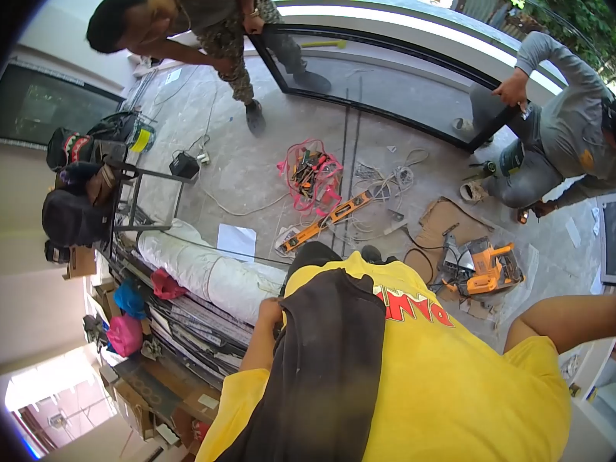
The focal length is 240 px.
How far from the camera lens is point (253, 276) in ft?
3.97

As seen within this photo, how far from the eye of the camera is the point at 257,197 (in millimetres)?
1420

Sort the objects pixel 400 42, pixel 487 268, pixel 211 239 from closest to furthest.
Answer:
pixel 400 42 < pixel 487 268 < pixel 211 239

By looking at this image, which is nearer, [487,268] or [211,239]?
[487,268]

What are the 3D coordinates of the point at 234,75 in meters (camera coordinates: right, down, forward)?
(-0.403, -0.824, 1.018)

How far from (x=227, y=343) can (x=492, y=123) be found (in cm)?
189.6

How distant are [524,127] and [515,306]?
1.05 m

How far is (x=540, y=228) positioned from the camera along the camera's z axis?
0.92 metres

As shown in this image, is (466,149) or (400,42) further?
(466,149)

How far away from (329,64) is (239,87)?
60.3 centimetres

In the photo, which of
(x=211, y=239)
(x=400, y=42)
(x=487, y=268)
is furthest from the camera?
(x=211, y=239)

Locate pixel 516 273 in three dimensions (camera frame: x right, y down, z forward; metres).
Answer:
(0.745, 0.150, 0.594)

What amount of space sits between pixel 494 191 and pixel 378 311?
1.05 meters

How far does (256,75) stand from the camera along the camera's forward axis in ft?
4.89

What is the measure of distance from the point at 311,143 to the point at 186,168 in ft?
2.97

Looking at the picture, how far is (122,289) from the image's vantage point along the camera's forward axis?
1.46 m

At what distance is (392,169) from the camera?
118.5 centimetres

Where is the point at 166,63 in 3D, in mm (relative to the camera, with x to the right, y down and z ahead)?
(-1461, -1670, 1603)

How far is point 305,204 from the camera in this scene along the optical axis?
1.27 metres

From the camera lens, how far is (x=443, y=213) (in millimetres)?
1128

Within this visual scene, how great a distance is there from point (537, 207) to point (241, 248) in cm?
171.2

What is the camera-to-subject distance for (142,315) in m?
1.47
